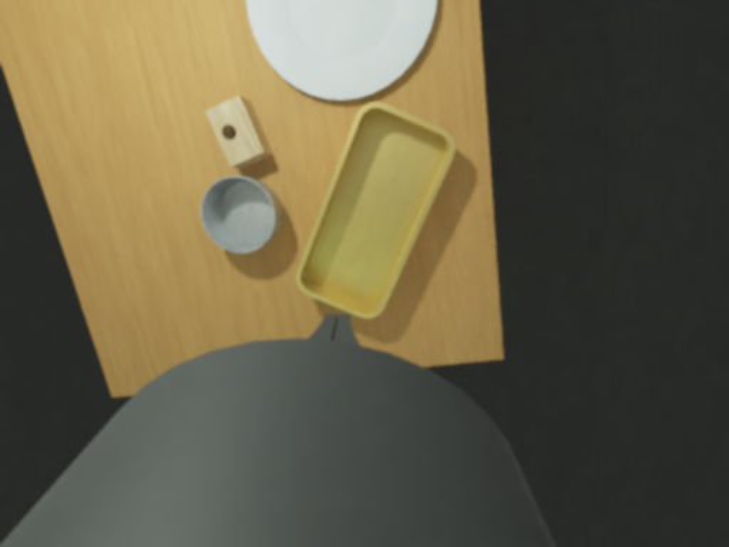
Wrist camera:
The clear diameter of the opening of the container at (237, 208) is 95mm.
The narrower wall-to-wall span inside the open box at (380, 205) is 113mm.
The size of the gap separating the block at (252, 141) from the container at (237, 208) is 12mm.
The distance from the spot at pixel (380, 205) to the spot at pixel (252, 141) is 183mm.
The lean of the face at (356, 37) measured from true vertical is 90 degrees.
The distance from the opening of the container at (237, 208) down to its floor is 45mm.
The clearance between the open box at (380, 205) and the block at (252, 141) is 94mm.
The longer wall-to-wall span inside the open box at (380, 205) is 244mm.
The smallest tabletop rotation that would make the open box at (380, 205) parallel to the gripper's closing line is 68 degrees.
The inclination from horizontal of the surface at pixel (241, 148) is 0 degrees.
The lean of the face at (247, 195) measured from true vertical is 90 degrees.
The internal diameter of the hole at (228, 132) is 19mm.
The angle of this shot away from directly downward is 14 degrees.
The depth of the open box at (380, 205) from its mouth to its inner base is 44mm.
